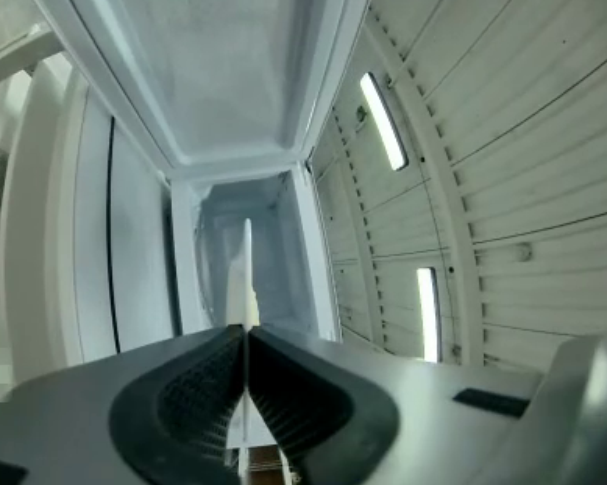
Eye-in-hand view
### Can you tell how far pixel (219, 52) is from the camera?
The camera is 150mm from pixel (219, 52).

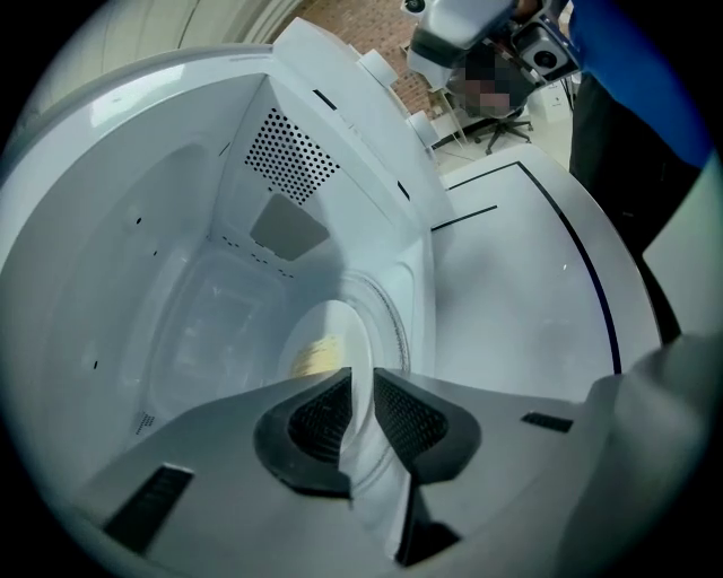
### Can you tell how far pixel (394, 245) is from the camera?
The camera is 168mm from pixel (394, 245).

